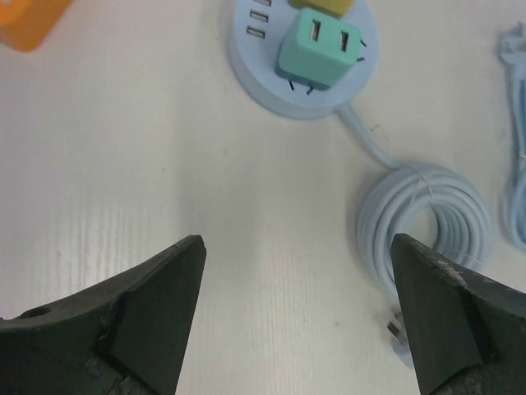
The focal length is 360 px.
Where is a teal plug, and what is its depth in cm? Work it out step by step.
Pixel: (319, 49)
Opposite edges: (283, 38), (356, 63)
Apparent span = sqrt((356 - 283)**2 + (63 - 38)**2) = 77 px
True span ~ 4.7 cm
Distance = focal length * true span / apparent span = 360 * 4.7 / 77 = 22.0 cm
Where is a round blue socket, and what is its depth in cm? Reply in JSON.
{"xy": [264, 16], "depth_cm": 23.9}
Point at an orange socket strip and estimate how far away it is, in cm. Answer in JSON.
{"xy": [19, 20], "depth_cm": 19.7}
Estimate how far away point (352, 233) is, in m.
0.28
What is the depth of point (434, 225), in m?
0.30
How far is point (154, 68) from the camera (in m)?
0.24
